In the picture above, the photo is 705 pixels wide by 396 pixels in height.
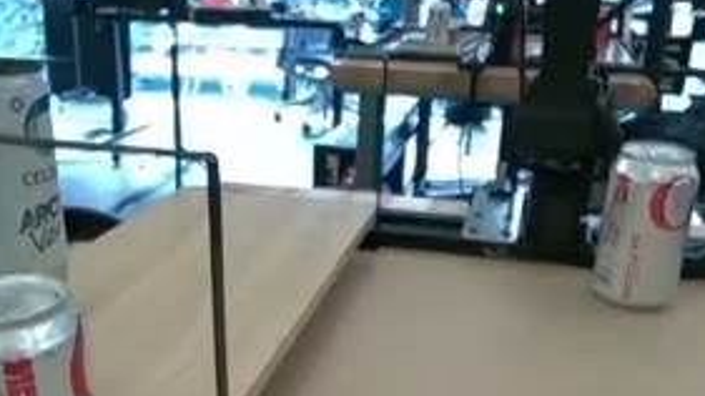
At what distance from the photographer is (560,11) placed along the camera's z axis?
2.162ft

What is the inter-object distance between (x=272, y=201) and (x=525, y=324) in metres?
0.301

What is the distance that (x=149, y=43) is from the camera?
3.608 m

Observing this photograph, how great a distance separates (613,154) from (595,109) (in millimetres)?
55

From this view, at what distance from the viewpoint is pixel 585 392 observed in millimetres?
564

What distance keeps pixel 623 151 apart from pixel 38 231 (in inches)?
18.13

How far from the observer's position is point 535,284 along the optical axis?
763mm

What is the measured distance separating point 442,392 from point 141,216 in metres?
0.361

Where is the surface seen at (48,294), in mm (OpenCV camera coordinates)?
(-139, 44, 362)

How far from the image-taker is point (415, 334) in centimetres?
65.5

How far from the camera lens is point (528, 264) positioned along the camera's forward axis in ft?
2.623

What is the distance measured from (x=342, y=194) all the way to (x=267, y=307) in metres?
0.320

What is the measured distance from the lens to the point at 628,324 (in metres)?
0.681

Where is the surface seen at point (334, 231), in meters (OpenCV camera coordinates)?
(-0.017, 0.033, 0.752)

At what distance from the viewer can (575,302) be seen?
72.3cm

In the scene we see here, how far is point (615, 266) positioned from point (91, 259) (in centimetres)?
43.1

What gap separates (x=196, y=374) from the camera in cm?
46.6

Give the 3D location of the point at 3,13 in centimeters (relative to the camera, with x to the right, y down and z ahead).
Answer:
(-157.3, -82.3, 368.6)
